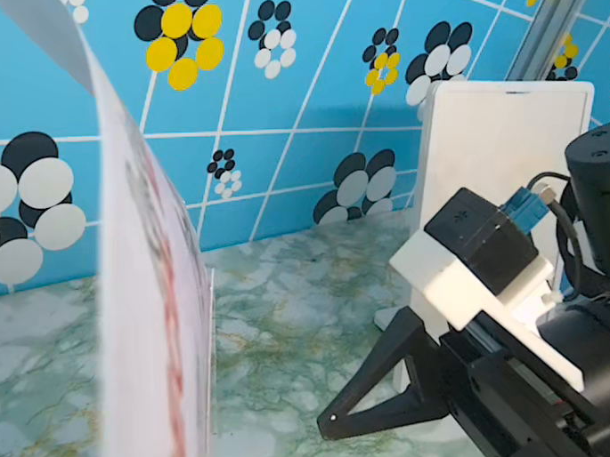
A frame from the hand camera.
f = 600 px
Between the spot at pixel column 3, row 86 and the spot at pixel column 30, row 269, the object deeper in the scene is the spot at pixel column 30, row 269.
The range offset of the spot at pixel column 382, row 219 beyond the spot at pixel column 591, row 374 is 64.8cm.
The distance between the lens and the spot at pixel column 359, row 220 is 93.3cm.
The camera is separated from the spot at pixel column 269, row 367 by 64.9cm.
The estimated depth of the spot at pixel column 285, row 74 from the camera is 67.5cm.
